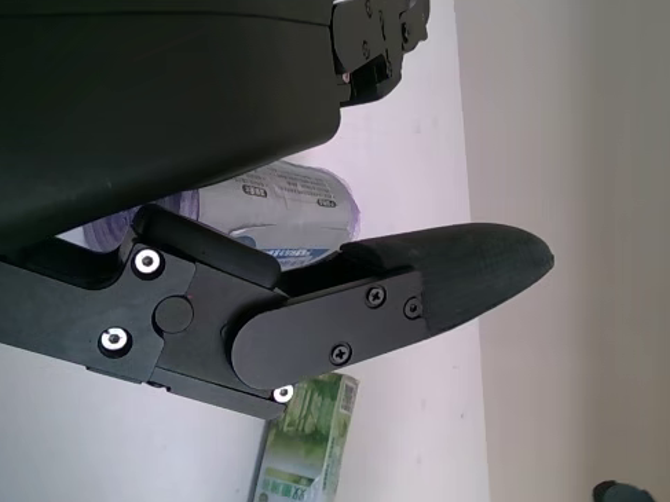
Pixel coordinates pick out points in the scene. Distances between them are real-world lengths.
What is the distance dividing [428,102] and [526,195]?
131 mm

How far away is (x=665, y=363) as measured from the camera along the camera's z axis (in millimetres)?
479

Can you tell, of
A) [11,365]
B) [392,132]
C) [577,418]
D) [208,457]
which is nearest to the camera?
[11,365]

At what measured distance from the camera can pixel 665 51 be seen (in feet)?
1.34

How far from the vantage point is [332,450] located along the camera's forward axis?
9.42 inches

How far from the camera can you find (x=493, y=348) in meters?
0.52

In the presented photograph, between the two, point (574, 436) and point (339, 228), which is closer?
point (339, 228)

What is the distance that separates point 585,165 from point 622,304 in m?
0.12

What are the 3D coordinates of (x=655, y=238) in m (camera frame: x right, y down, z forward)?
(0.257, -0.010, 0.450)

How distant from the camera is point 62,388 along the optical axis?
0.547 ft

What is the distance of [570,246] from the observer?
1.552ft

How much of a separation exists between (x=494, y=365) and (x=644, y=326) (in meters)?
0.13

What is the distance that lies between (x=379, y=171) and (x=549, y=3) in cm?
20.7

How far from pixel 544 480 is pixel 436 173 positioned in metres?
0.35

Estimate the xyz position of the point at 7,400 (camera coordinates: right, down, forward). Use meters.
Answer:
(-0.097, 0.045, 0.152)

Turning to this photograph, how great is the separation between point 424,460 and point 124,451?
272 millimetres

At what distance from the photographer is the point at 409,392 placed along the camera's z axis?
377 mm

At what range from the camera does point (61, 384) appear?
16.6 cm

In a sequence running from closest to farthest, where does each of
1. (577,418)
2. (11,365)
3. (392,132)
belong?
(11,365)
(392,132)
(577,418)

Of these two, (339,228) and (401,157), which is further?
(401,157)

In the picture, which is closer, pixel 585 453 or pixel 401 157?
pixel 401 157

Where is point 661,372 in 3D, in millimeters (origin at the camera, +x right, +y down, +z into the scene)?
(281, 105, 482)

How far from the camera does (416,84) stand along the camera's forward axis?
15.02 inches
